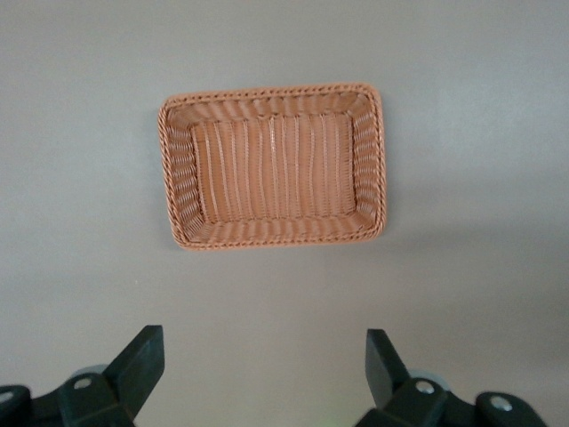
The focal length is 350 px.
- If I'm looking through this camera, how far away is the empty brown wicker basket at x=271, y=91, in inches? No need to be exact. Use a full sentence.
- From the lens, the empty brown wicker basket at x=271, y=91 is about 21in away.
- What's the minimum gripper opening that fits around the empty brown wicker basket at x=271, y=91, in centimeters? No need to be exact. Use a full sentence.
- Edge to edge, the empty brown wicker basket at x=271, y=91 spans 24cm.
